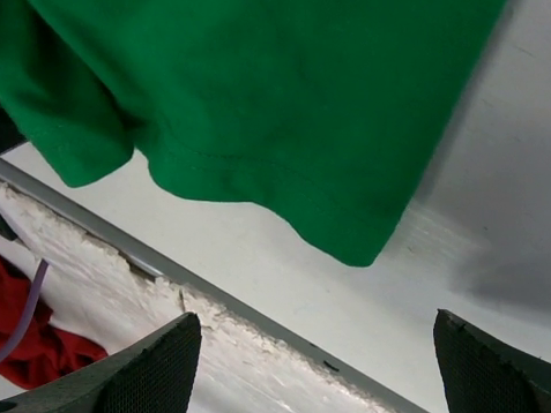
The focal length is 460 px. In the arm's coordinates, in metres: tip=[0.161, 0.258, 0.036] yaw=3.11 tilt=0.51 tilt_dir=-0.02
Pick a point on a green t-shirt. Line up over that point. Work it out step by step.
Green t-shirt: at (293, 91)
Where the gripper would land: (357, 250)
Offset right in the picture ≈ -0.017 m
Offset up in the picture ≈ 0.063 m
Picture right, in the arm's axes = (cos(yaw), sin(yaw)) = (cos(3.11), sin(3.11)) = (-1.000, 0.032)
Picture up, in the arm's axes = (-sin(yaw), cos(yaw)) = (-0.032, -1.000)
Move = offset right × picture right + offset up × picture up = -0.017 × (-1.000, 0.032) + 0.063 × (-0.032, -1.000) = (0.015, -0.064) m
Goal = tip + move = (0.161, 0.258) + (0.015, -0.064) = (0.176, 0.194) m
Length of the move = √(0.015² + (-0.064)²) = 0.066 m
Already lined up (within 0.02 m)? 0.066 ≥ 0.02, so no
